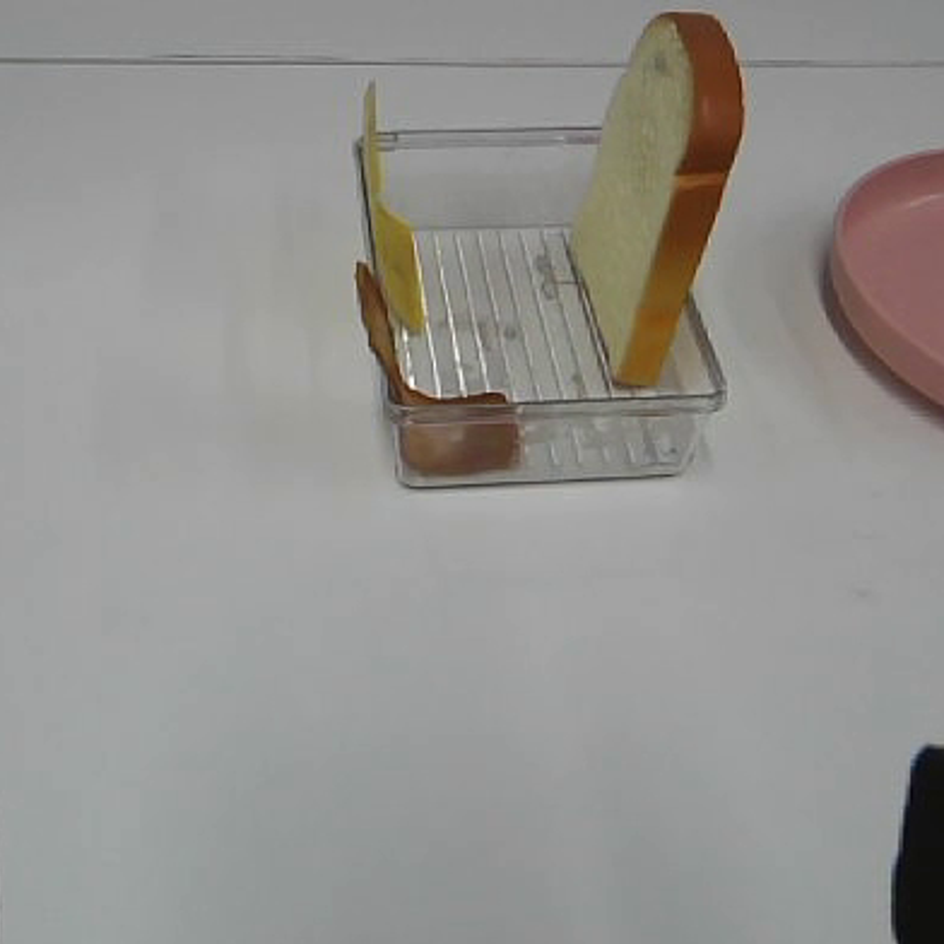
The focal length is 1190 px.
Operator: The bread slice @ (675, 109) within 220 millimetres of the fingers' ends? Yes or no?
Robot: No.
